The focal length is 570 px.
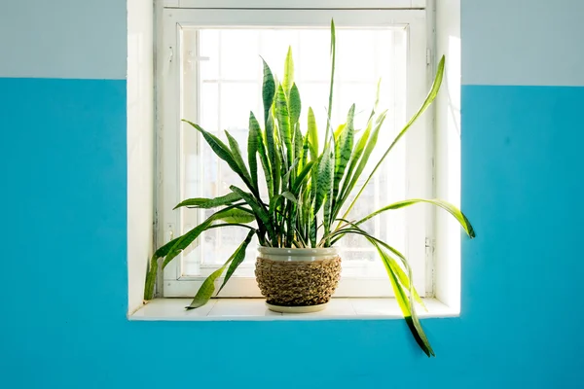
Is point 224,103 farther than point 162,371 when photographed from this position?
Yes

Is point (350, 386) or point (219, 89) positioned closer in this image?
point (350, 386)

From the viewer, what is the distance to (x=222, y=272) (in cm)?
183

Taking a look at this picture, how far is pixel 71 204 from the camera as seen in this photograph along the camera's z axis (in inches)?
65.5

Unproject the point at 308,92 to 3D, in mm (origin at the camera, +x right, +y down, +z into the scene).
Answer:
(57, -358, 2010)

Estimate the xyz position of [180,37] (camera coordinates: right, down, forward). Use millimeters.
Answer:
(-380, -536, 1948)

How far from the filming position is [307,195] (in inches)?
68.3

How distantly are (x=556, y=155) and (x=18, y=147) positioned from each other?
5.17ft

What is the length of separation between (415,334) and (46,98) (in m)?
1.27

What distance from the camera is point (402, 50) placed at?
78.2 inches

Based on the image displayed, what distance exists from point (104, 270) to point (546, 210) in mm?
1308

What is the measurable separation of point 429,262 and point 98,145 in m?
1.12

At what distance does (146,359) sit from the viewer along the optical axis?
1.65 m

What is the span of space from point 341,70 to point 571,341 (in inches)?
44.8

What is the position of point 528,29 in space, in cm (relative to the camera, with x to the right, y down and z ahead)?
(70, -49, 169)

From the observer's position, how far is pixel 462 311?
1669mm

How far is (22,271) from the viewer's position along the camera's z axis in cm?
166

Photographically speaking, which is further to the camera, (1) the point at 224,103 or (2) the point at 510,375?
(1) the point at 224,103

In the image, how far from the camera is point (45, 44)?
5.48 ft

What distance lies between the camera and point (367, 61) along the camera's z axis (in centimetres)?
202

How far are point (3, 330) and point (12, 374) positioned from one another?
5.2 inches
